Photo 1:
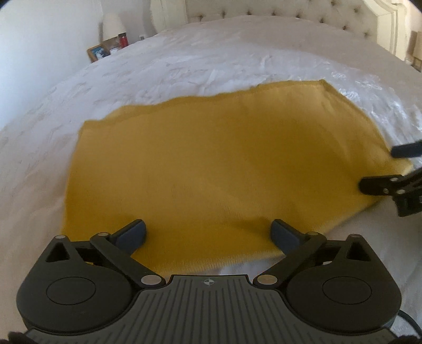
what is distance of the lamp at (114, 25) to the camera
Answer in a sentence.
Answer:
The depth is 96.9 cm.
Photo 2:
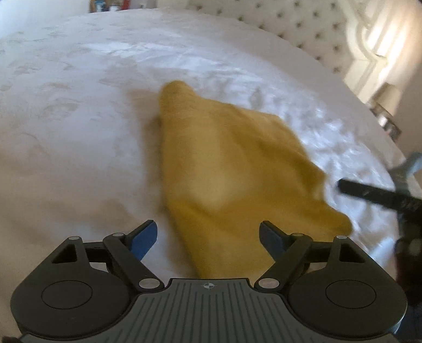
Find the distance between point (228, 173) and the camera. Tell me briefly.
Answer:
Somewhere near 18.6 cm.
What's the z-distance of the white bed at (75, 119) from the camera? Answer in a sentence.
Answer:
Its depth is about 18.8 cm.
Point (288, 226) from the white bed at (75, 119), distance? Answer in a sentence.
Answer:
They're about 25.4 cm apart.
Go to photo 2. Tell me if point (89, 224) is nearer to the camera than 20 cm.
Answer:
yes
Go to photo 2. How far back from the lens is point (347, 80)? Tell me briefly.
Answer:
Close to 105.5 cm.
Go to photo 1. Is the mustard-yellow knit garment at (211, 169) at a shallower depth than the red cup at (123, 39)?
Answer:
yes
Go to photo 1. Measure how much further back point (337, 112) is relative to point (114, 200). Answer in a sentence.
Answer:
The gap is 6.3 cm.
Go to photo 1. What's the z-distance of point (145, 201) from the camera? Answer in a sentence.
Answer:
It's about 15.9 cm away.
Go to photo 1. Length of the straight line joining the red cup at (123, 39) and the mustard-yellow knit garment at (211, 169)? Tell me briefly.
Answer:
About 131.8 cm apart.
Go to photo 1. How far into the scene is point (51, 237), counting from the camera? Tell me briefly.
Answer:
13.4 cm.
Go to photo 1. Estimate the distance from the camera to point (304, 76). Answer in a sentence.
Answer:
It's roughly 34.4 cm from the lens.
